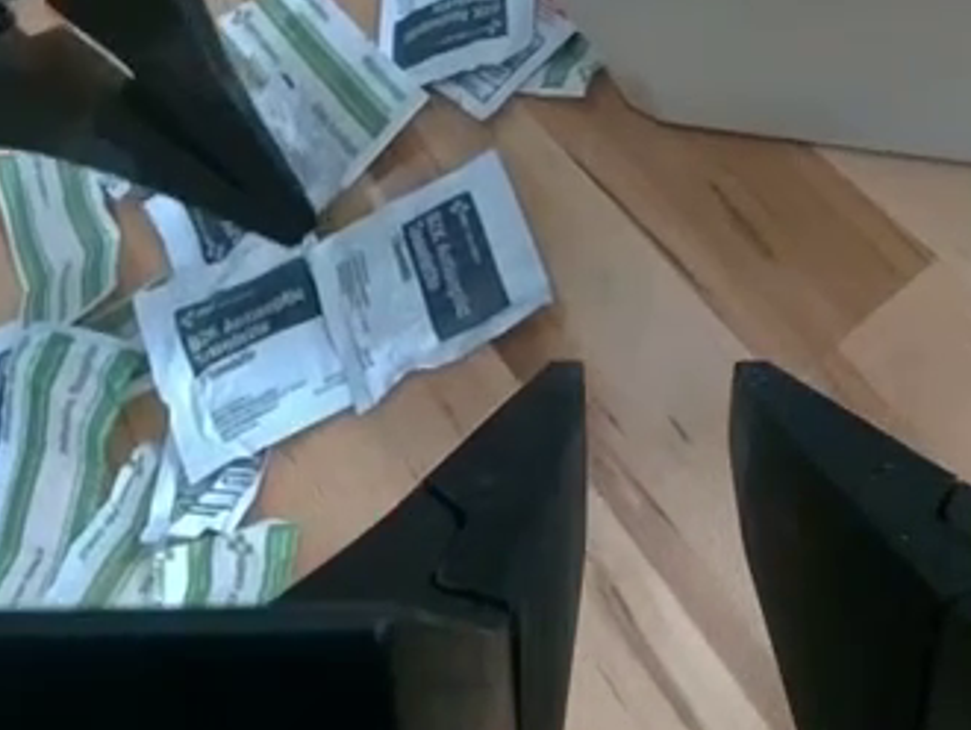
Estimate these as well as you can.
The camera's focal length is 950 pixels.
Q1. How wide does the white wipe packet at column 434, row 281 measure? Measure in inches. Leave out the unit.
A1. 2.2

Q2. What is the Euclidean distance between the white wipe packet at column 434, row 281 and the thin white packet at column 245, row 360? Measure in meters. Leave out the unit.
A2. 0.054

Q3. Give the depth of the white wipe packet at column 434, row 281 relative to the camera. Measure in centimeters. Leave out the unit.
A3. 23.8

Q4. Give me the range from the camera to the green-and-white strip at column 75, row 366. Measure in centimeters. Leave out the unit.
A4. 25.5

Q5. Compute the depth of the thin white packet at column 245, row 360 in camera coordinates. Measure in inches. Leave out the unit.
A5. 9.5

